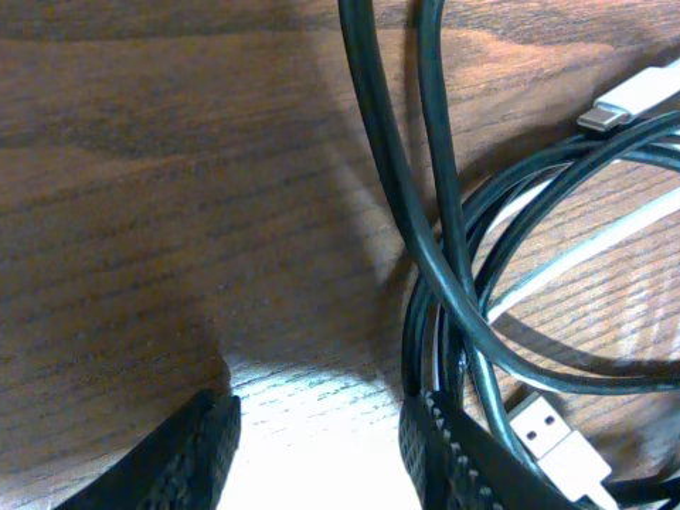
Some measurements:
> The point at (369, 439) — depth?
110 mm
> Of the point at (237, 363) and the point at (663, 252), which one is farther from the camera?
the point at (663, 252)
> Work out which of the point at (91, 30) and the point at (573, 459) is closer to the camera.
the point at (91, 30)
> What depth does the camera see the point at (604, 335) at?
129 mm
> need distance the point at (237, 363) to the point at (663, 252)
119 mm
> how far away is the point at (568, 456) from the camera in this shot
119 mm
